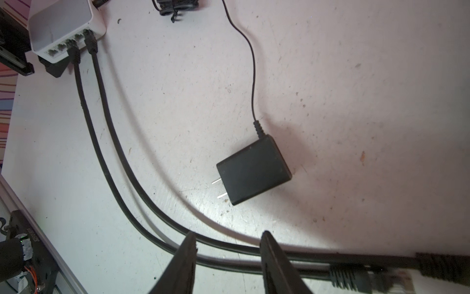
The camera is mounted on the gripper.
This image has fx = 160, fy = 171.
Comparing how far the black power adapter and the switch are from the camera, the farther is the switch.
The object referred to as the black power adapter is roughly 0.050 m long.
